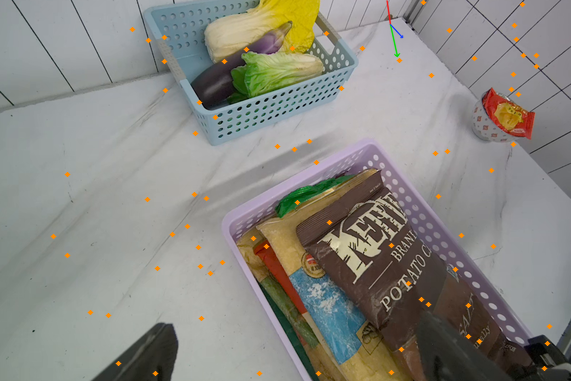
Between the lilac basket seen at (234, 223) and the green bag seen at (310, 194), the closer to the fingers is the lilac basket.
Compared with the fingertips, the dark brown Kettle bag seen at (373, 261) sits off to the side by 9.0 cm right.
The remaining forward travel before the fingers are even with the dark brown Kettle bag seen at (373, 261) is 12.4 cm.
